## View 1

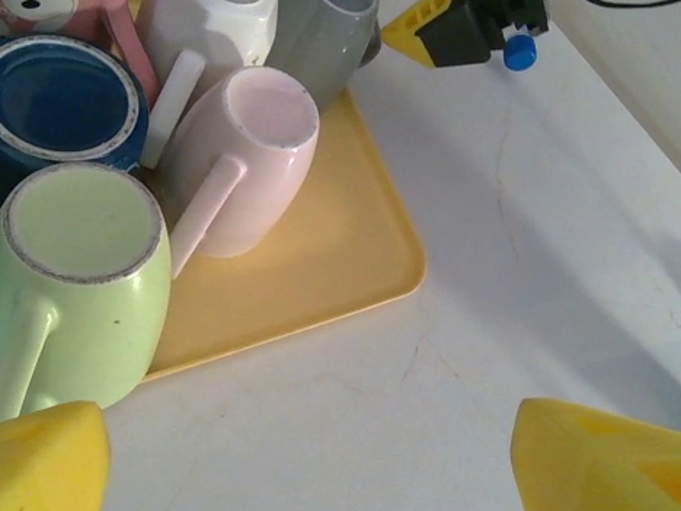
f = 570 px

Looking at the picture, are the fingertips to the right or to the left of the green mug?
right
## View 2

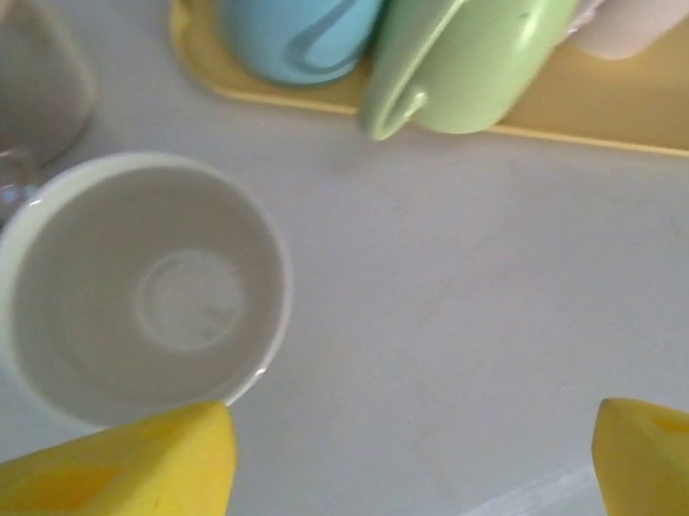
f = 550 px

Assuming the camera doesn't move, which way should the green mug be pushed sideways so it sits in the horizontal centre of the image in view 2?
left
